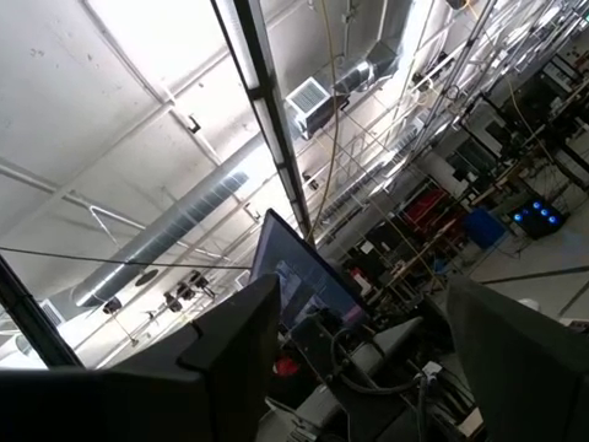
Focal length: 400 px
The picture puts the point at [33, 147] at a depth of 258 centimeters.
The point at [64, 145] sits 272 centimeters from the camera.
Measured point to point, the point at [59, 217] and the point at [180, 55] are 156 centimeters apart.
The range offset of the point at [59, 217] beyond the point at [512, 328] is 312 centimeters.
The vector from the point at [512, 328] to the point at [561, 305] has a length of 348 centimeters.
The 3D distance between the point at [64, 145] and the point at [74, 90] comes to 42 centimeters.
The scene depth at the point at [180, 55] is 280 centimeters.
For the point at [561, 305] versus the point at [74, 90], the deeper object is the point at [561, 305].
